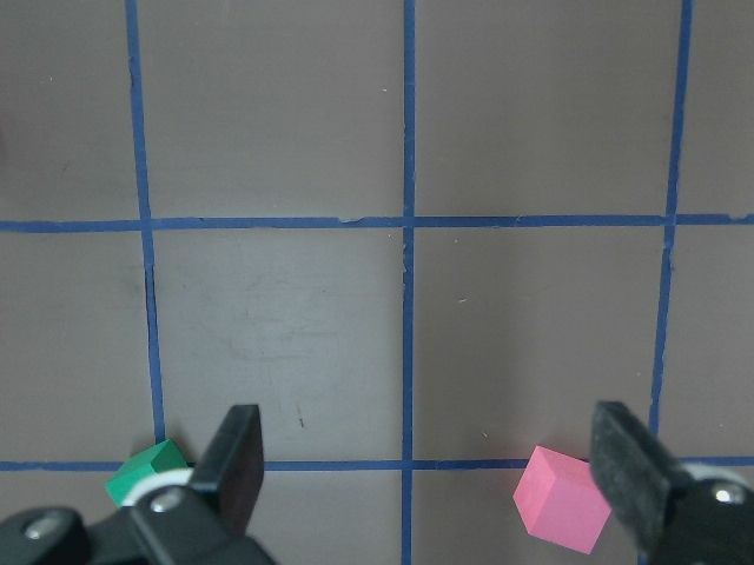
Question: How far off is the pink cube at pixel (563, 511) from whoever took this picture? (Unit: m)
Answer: 0.474 m, roughly.

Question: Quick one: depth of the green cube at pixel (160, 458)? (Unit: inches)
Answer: Looks like 19.7 in.

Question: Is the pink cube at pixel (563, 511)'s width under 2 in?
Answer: No

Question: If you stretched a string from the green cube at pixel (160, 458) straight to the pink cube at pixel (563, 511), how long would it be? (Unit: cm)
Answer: Around 36.1 cm, point to point.

